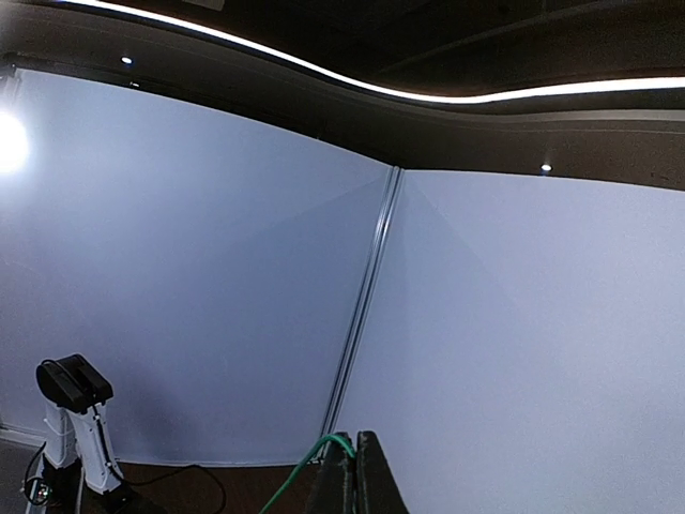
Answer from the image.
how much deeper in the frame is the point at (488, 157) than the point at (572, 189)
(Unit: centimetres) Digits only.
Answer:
268.8
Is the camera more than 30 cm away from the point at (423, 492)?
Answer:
Yes
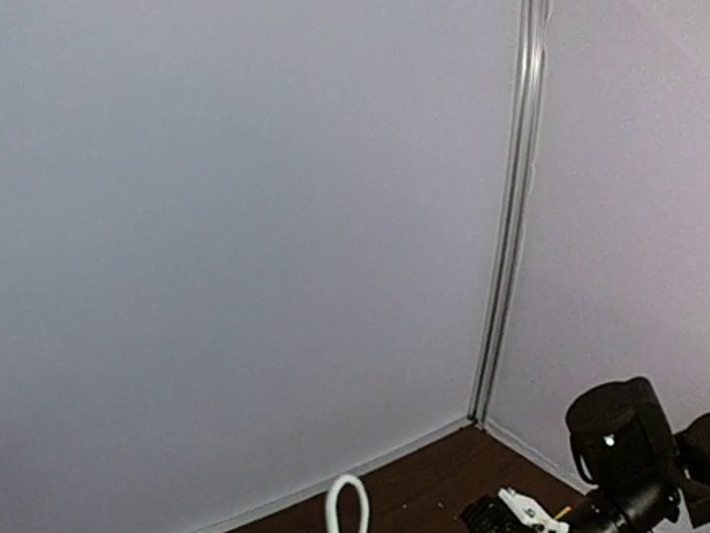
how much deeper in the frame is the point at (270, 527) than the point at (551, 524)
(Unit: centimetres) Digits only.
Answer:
41.2
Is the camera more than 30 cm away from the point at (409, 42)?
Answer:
Yes
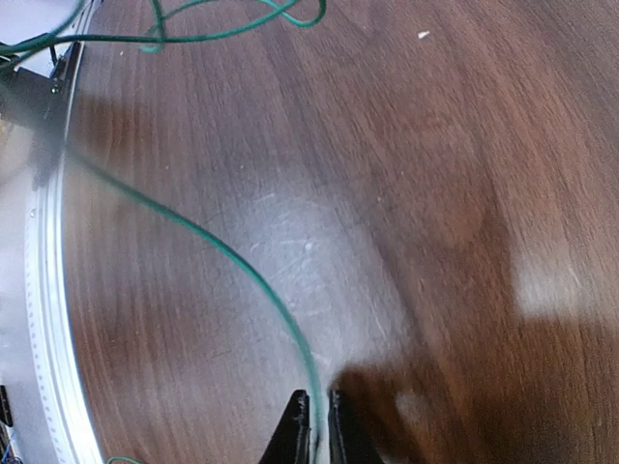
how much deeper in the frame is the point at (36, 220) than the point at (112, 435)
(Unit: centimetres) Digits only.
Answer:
10.2
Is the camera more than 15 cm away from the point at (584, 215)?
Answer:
No
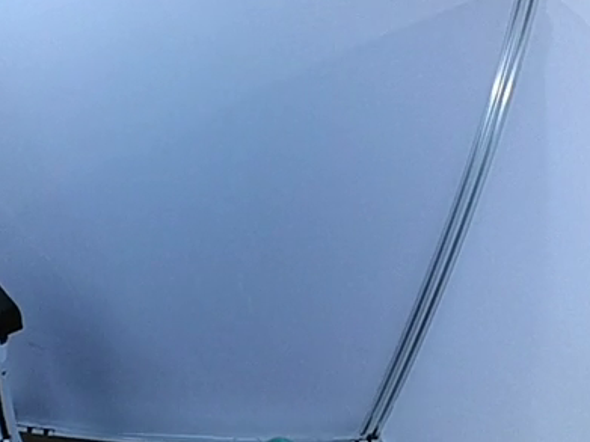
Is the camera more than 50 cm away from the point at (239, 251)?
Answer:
Yes
